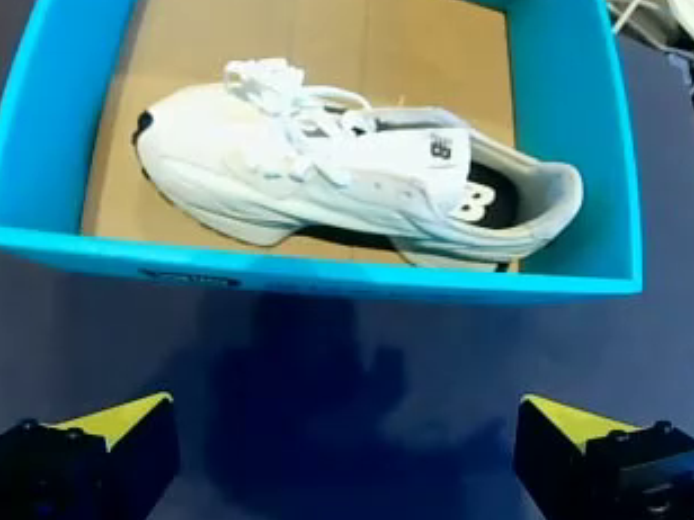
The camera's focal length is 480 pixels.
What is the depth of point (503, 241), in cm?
28.3
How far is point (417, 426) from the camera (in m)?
0.348
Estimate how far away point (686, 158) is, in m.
0.482
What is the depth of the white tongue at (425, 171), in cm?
26.2
